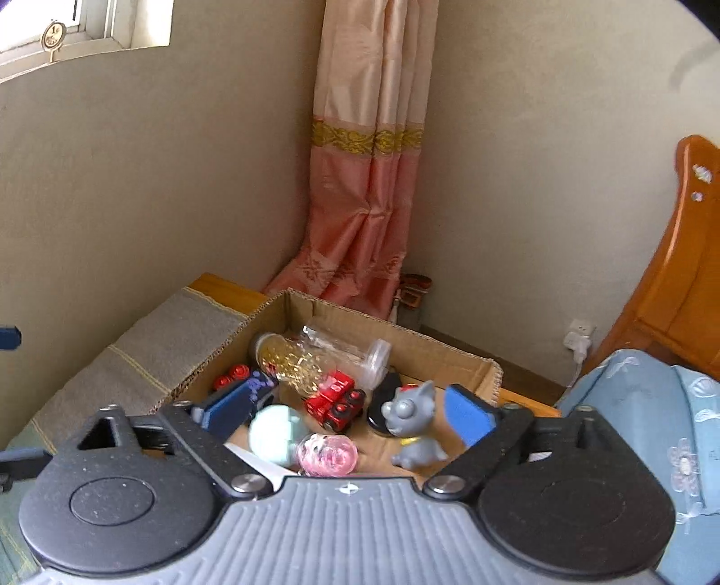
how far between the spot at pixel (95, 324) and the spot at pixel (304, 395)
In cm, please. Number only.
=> 34.5
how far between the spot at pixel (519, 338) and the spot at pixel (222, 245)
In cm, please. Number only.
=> 95.3
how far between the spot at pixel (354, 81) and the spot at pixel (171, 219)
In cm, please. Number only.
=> 40.6
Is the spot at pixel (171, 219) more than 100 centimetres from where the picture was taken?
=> No.
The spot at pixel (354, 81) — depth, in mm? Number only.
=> 518
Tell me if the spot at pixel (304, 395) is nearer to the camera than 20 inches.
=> Yes.
